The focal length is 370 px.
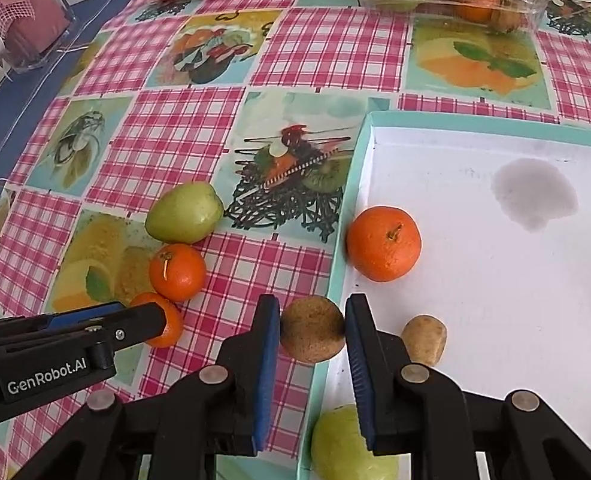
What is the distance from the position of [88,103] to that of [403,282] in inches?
14.43

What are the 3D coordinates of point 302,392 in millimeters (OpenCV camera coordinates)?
(3, 85, 192)

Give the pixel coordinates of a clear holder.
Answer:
[3,20]

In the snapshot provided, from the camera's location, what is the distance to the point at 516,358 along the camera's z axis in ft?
0.542

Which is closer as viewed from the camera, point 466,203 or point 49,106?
point 466,203

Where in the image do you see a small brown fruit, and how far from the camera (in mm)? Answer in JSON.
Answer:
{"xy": [424, 339], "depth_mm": 164}

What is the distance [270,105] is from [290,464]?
0.809ft

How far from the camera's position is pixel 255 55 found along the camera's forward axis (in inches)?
11.62

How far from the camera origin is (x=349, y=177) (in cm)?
19.7

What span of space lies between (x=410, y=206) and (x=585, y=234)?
11.7 cm

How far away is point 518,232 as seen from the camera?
188 mm

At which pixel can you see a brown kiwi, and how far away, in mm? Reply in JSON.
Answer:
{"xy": [312, 330], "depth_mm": 121}

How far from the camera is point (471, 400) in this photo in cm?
7.4

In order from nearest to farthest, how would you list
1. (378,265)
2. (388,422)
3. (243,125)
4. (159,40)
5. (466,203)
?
1. (388,422)
2. (378,265)
3. (466,203)
4. (243,125)
5. (159,40)

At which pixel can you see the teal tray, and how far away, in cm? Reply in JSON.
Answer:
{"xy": [536, 134], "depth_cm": 18.6}

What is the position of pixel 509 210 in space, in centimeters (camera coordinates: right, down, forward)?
(12.9, -1.5, 19.4)

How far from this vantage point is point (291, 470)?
0.576 feet

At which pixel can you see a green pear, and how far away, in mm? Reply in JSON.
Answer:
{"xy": [352, 455], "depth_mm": 141}

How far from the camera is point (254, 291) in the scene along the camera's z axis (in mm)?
220

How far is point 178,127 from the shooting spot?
0.288 m

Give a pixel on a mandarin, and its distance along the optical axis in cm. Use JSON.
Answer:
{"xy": [385, 243], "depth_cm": 17.4}

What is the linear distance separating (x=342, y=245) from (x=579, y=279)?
0.477 feet

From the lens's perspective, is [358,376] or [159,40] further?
[159,40]
